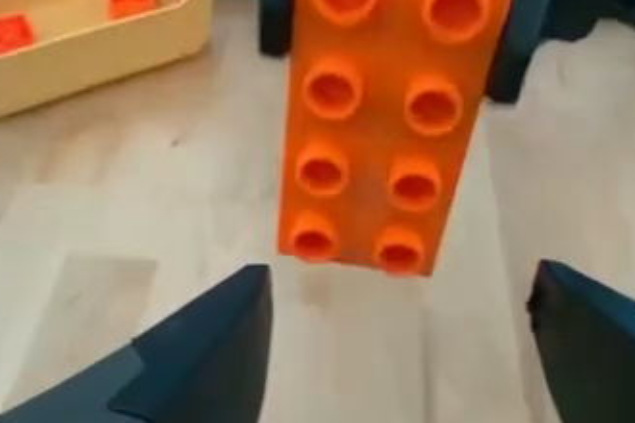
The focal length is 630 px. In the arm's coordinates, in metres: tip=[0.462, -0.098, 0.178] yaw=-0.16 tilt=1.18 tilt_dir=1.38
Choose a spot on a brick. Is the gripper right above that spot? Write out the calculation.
Brick: pixel (387, 83)
Spot straight below the gripper: (403, 301)
Gap right in the image: about -0.006 m
Gap up in the image: about 0.015 m
Image right, in the arm's axes = (cos(yaw), sin(yaw)) = (cos(-0.16), sin(-0.16)) = (0.987, -0.159)
Image up, in the arm's axes = (-sin(yaw), cos(yaw)) = (0.159, 0.987)
Move = gap right * image right + gap up * image up = -0.006 * (0.987, -0.159) + 0.015 * (0.159, 0.987) = (-0.004, 0.016) m
Goal = tip + move = (0.462, -0.098) + (-0.004, 0.016) = (0.458, -0.082) m
Length of the move = sqrt((-0.004)^2 + 0.016^2) = 0.016 m
Lined up (within 0.02 m)? 0.016 < 0.02, so yes
